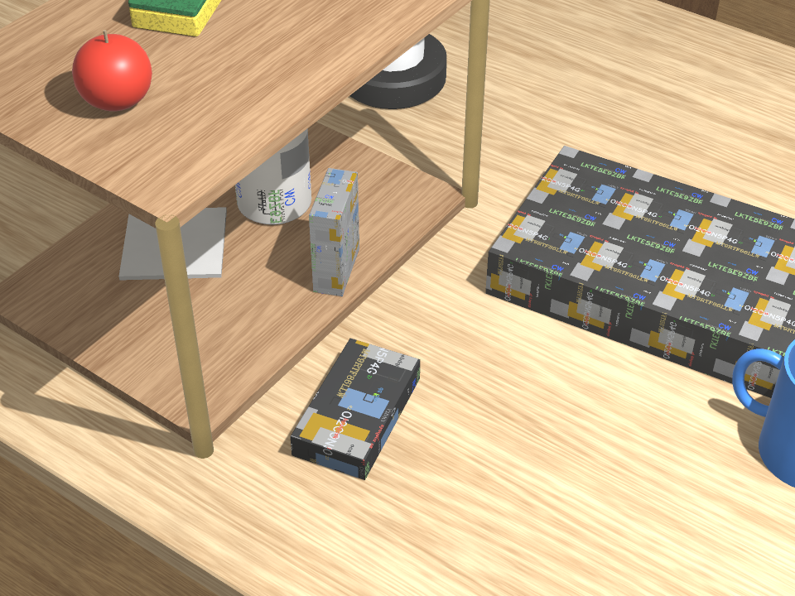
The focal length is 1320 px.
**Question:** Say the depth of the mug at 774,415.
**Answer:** 1065 mm

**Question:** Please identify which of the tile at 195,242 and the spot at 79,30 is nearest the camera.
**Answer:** The spot at 79,30

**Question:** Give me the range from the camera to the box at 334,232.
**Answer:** 1164 mm

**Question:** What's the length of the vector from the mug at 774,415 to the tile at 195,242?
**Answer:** 557 mm

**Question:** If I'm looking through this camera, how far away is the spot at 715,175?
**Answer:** 1367 mm

